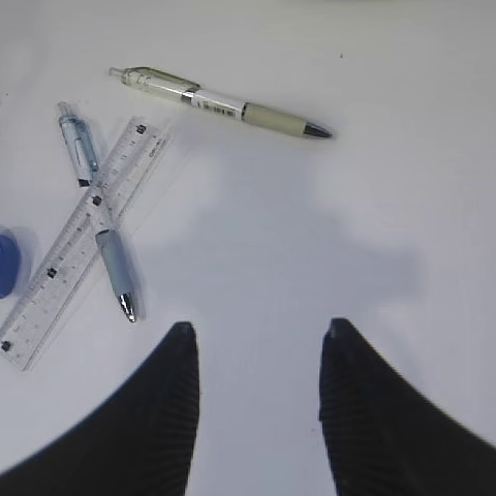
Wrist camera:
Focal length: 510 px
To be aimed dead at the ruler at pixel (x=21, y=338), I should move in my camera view down.
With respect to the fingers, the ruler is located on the left.
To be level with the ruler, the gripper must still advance fifteen centimetres.
